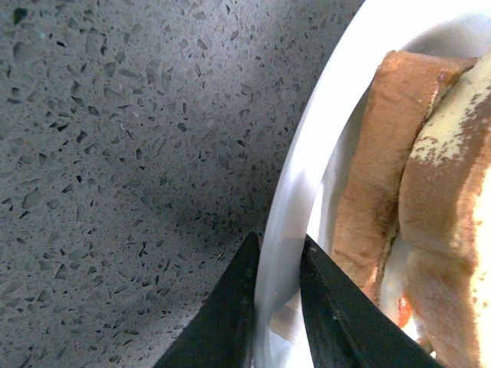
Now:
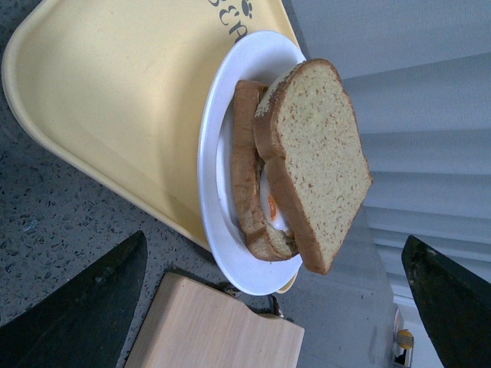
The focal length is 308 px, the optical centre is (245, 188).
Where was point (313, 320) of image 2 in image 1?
out of view
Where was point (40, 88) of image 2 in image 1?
out of view
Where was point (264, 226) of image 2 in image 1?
out of view
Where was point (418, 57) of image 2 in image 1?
out of view
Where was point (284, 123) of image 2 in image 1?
out of view
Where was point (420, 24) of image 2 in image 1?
out of view
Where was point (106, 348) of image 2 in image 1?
on the gripper
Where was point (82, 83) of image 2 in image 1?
out of view
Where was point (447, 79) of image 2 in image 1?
out of view
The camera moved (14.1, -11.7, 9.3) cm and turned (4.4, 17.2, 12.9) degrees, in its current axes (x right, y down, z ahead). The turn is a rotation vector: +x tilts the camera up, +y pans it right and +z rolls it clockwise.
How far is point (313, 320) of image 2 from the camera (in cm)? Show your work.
Same point in image 1: out of view, so can't triangulate
Estimated depth ≈ 42.8 cm
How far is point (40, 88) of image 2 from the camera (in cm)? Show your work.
Same point in image 1: out of view, so can't triangulate
Estimated depth ≈ 12.6 cm
